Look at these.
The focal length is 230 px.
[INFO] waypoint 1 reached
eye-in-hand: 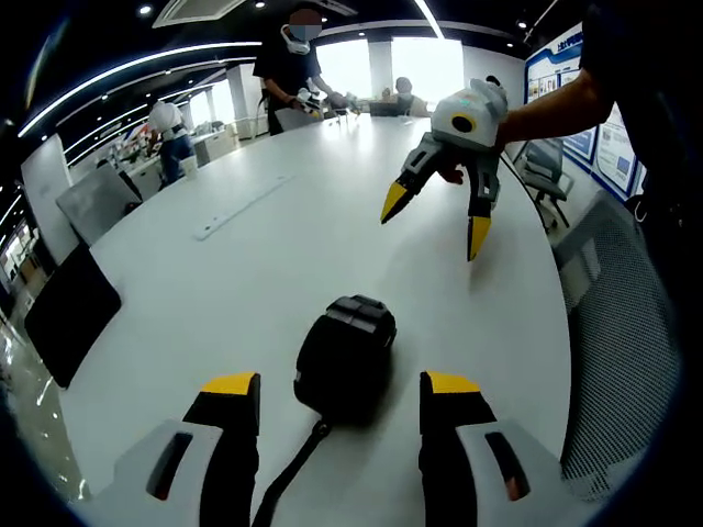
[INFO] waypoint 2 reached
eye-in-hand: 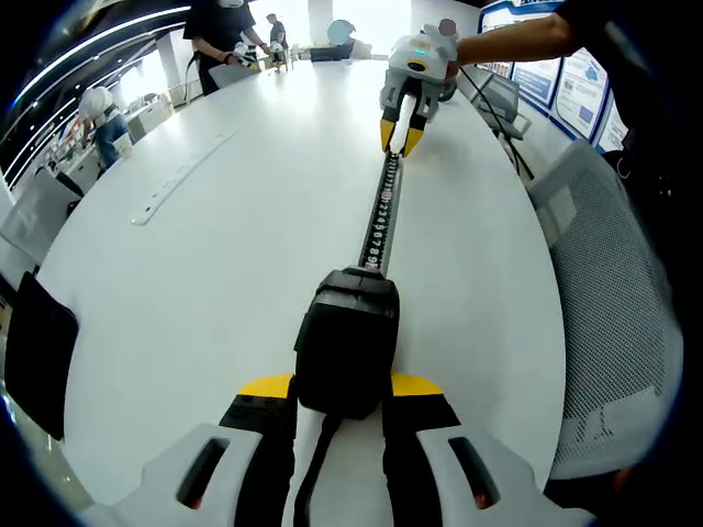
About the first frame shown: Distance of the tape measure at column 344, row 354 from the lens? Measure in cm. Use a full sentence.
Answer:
Relative to the camera, the tape measure at column 344, row 354 sits at a depth of 12.0cm.
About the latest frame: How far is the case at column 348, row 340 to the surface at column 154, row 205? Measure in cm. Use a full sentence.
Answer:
The straight-line distance between the case at column 348, row 340 and the surface at column 154, row 205 is 39.6cm.
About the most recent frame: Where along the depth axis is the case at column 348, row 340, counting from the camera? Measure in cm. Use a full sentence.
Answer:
The case at column 348, row 340 appears at a camera distance of 9.2cm.
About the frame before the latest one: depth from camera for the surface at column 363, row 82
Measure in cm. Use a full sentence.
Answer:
The camera is separated from the surface at column 363, row 82 by 400.3cm.
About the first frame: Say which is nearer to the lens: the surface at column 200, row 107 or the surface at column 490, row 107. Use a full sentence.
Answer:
Of the surface at column 200, row 107 and the surface at column 490, row 107, the camera is closer to the surface at column 490, row 107.
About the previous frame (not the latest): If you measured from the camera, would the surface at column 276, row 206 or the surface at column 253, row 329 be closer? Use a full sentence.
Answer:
Of the two, the surface at column 276, row 206 and the surface at column 253, row 329, the one nearest the camera is the surface at column 253, row 329.
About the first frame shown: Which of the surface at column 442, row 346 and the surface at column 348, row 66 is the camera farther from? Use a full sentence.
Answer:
As for the surface at column 442, row 346 and the surface at column 348, row 66, the farther away is the surface at column 348, row 66.
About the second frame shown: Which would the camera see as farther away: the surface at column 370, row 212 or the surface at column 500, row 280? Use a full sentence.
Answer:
Measured from the camera, the farther of the surface at column 370, row 212 and the surface at column 500, row 280 is the surface at column 370, row 212.
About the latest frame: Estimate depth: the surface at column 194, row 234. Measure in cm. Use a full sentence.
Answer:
Relative to the camera, the surface at column 194, row 234 sits at a depth of 24.0cm.
